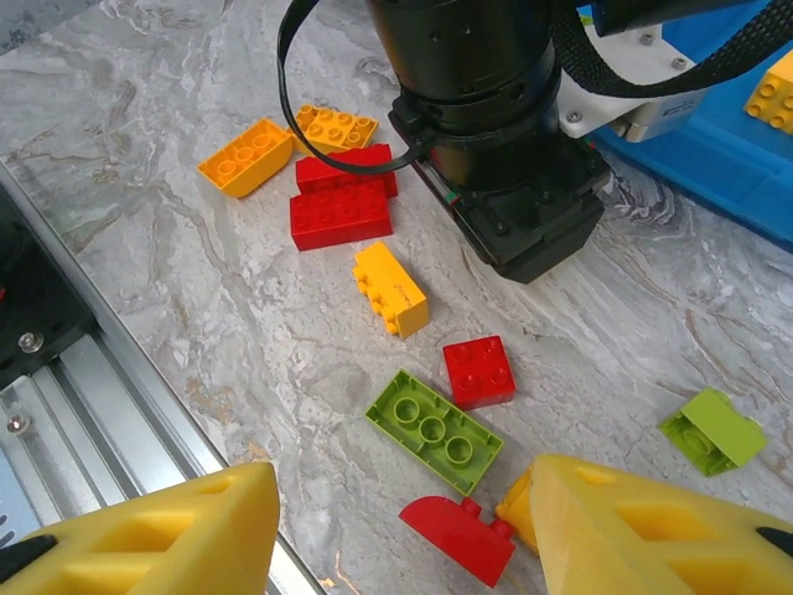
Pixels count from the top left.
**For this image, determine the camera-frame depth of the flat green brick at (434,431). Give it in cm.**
24.1

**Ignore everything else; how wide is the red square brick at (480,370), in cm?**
3.2

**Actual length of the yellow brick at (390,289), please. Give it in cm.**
5.6

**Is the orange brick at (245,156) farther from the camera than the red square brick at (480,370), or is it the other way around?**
orange brick

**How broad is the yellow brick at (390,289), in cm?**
2.9

